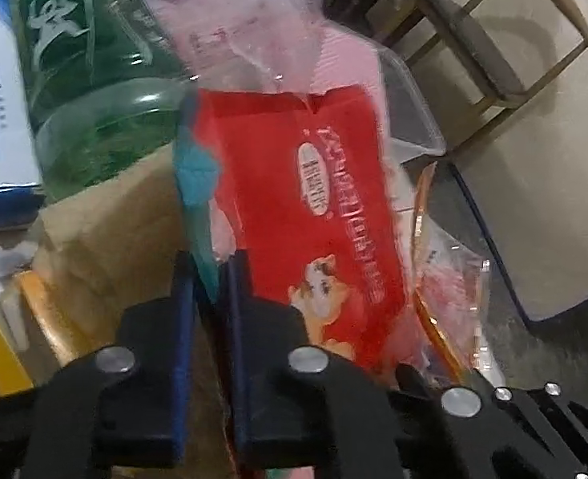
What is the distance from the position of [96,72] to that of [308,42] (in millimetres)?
102

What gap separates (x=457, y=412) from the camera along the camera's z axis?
0.244 ft

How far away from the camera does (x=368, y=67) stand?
33.3 centimetres

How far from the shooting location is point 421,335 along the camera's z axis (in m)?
0.23

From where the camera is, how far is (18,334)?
0.447ft

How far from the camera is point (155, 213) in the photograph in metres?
0.15

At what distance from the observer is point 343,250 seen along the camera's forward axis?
0.22 meters

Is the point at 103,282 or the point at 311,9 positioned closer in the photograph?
the point at 103,282

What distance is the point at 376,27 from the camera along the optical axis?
182.4 cm

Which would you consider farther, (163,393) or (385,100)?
(385,100)

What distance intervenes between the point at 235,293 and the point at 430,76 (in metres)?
1.80

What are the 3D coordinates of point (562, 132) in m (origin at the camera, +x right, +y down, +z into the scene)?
(0.904, -0.303, 1.437)

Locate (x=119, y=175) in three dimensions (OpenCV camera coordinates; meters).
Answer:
(-0.057, -0.020, 0.155)

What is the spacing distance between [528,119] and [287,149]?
1.57 metres

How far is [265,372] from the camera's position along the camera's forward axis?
0.272 feet

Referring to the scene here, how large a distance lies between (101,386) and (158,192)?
0.09m

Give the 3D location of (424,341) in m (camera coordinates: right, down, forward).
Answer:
(0.065, 0.051, 0.235)

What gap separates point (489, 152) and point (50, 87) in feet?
5.48

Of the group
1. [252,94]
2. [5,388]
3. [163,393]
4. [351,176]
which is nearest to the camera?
[163,393]

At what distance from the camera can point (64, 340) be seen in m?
0.13

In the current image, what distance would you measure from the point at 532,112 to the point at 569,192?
0.979 feet

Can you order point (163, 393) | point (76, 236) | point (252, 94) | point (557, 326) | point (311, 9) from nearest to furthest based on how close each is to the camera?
point (163, 393), point (76, 236), point (252, 94), point (311, 9), point (557, 326)

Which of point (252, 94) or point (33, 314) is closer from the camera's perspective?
point (33, 314)
